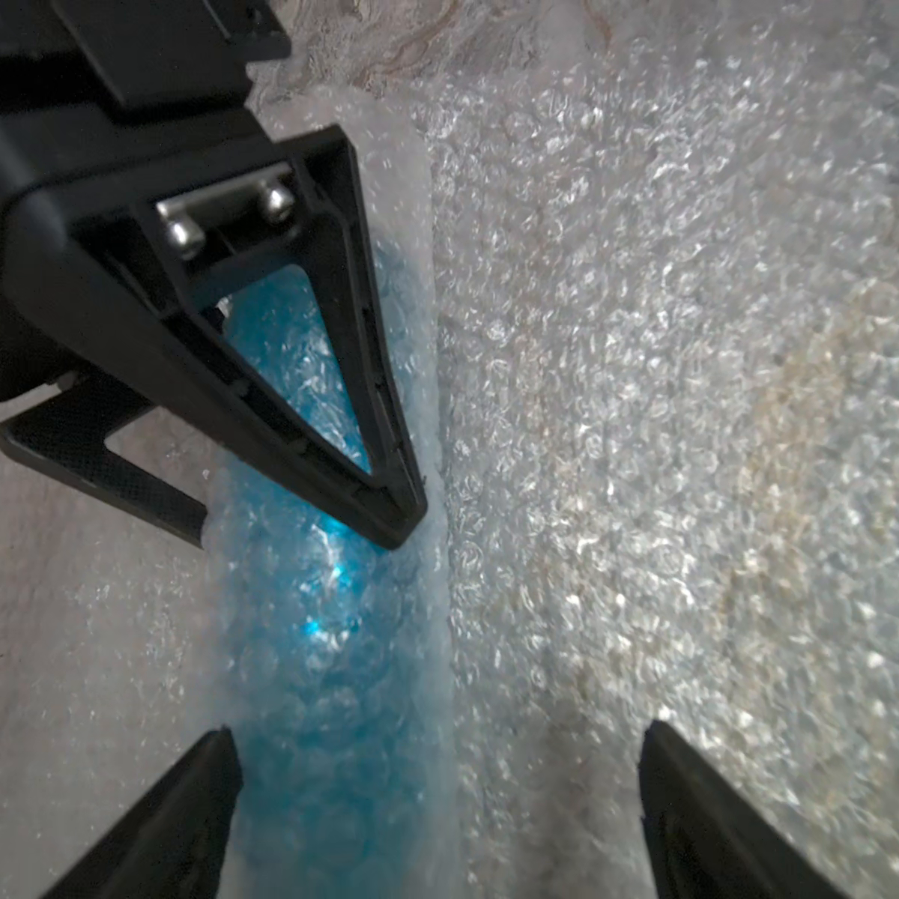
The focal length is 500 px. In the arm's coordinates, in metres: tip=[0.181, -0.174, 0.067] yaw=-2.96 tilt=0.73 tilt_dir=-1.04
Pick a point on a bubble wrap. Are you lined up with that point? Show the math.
Bubble wrap: at (703, 467)
Going straight down, the gripper lands at: (491, 684)
Gap right in the picture: about 0.062 m
Gap up in the picture: about 0.056 m
Picture right, in the arm's axes = (cos(yaw), sin(yaw)) = (cos(-2.96), sin(-2.96)) = (-0.984, -0.181)
Picture up, in the arm's axes = (-sin(yaw), cos(yaw)) = (0.181, -0.984)
Move = gap right * picture right + gap up * picture up = 0.062 * (-0.984, -0.181) + 0.056 * (0.181, -0.984) = (-0.051, -0.066) m
Goal = tip + move = (0.181, -0.174) + (-0.051, -0.066) = (0.130, -0.240) m
Length of the move = sqrt((-0.051)^2 + (-0.066)^2) = 0.083 m
Lined up (within 0.02 m)? 0.083 >= 0.02, so no
